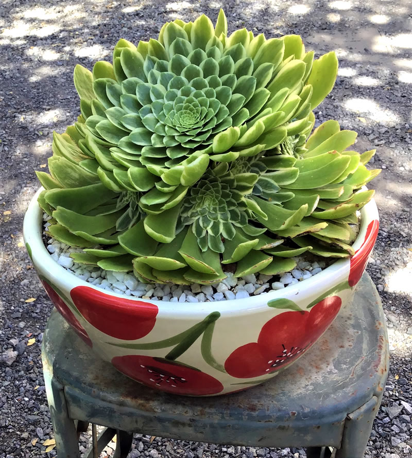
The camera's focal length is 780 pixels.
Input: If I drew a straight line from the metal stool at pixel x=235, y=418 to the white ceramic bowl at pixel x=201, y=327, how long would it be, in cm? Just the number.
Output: 15.9
